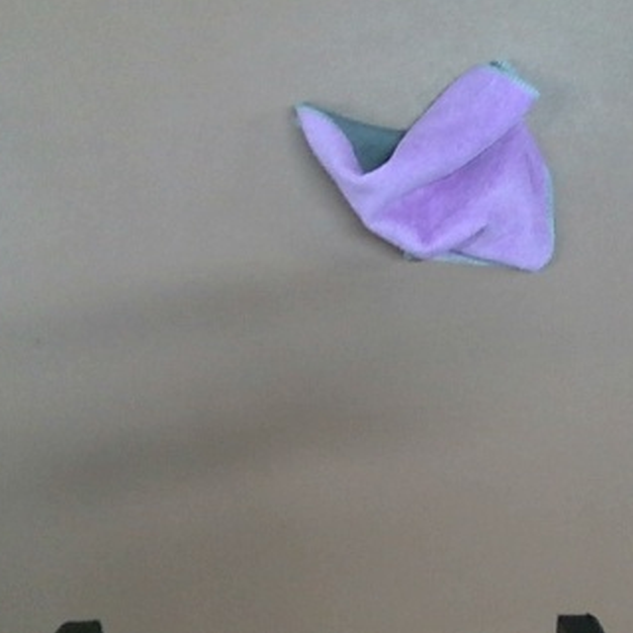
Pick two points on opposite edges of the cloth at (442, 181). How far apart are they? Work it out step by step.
True size ≈ 14.2 cm
Edge pixels: (349, 201), (543, 160)
Size in the image = √((543 − 349)² + (201 − 160)²) = 198 px
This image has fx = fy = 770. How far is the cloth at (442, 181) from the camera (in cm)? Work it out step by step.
Depth = focal length × true size / size in the image = 770 × 14.2 / 198 = 55.2 cm
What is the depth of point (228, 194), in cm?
55.6
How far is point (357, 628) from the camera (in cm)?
64.0
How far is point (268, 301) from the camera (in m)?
0.575
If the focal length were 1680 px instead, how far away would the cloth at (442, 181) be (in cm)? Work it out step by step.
Depth = focal length × true size / size in the image = 1680 × 14.2 / 198 = 120.5 cm
